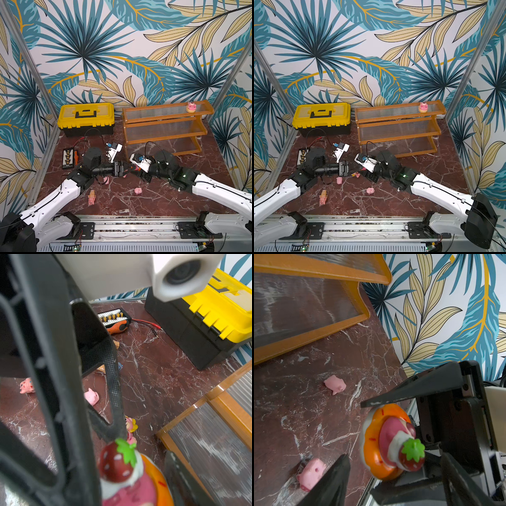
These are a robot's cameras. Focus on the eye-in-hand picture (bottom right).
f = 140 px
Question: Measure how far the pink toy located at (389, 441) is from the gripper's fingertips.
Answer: 1.2 centimeters.

